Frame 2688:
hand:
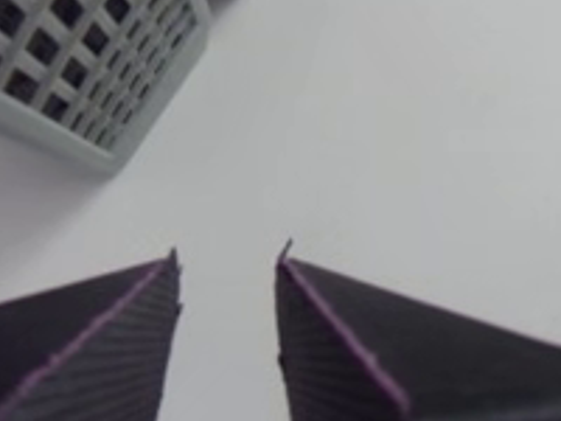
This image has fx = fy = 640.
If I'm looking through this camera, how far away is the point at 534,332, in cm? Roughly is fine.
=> 16
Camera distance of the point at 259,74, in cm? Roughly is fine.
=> 16
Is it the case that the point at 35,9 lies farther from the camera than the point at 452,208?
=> no
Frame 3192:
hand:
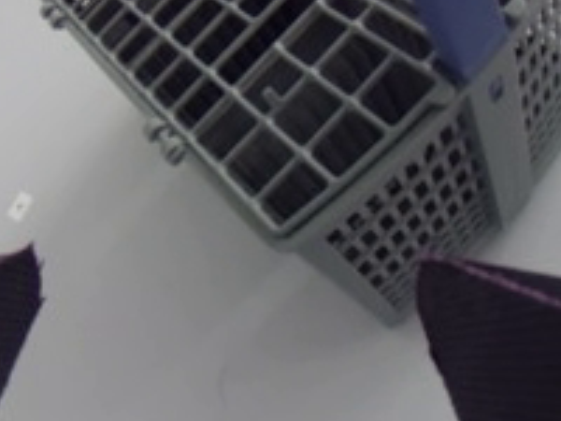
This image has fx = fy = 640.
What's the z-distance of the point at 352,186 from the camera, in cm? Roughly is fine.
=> 16
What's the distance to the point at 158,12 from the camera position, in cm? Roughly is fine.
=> 22
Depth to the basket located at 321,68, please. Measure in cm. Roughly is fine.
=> 18
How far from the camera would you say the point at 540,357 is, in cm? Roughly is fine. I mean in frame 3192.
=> 7
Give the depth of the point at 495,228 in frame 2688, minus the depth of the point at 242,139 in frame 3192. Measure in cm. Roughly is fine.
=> -3
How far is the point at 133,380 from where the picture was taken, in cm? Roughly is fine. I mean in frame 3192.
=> 30
